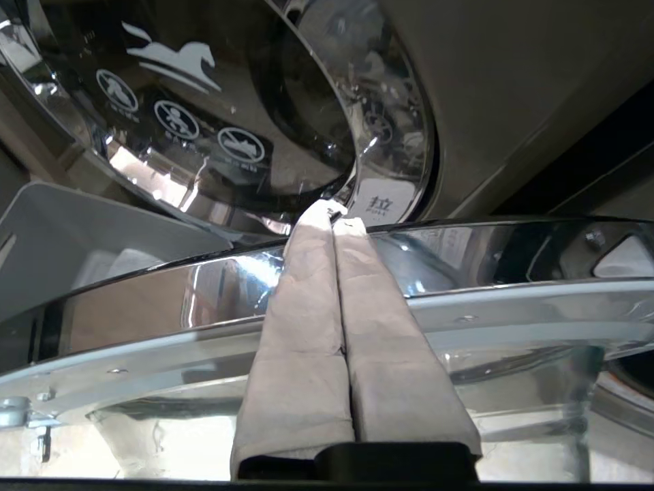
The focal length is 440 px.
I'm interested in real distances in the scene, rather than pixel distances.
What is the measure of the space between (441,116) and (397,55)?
0.059 m

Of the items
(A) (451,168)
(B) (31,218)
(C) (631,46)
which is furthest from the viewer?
(B) (31,218)

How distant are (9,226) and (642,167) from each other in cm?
88.0

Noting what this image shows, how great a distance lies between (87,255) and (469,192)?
0.815m

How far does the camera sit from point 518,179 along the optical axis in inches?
14.53

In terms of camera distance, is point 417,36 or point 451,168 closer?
point 417,36

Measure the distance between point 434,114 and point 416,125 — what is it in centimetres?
2.0

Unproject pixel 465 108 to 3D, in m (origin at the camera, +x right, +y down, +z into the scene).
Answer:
(0.094, -0.094, 0.314)

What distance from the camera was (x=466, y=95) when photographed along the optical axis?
304 millimetres

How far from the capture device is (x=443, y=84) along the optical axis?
0.301 meters

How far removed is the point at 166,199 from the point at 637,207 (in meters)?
0.520

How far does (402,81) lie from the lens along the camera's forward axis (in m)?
0.309

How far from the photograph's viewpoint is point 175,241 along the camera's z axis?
2.469 feet

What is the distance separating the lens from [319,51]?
307 mm

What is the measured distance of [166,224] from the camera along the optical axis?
70.0 centimetres

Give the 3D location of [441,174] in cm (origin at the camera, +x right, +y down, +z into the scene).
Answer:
(9.5, -6.0, 38.6)

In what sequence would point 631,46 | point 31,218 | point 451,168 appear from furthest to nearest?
point 31,218 > point 451,168 > point 631,46

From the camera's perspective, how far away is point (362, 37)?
11.25 inches

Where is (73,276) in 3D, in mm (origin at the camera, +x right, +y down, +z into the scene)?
(-534, 64, 896)

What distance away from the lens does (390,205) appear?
17.49 inches

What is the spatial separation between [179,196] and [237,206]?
8.2 centimetres

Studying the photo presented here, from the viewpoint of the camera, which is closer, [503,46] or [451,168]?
[503,46]
